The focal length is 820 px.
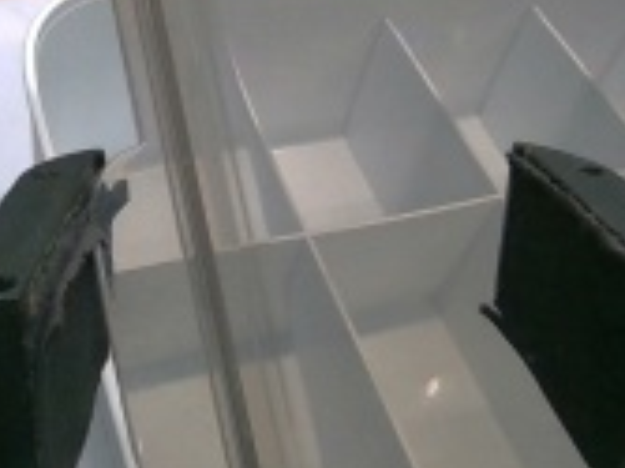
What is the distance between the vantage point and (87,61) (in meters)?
0.22

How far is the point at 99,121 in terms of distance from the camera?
24.1 cm

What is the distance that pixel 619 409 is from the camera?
8.0 centimetres

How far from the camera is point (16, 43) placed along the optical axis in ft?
0.97

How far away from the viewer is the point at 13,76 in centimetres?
28.5

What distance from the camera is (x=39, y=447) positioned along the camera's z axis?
0.242 ft

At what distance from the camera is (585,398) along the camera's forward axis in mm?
85
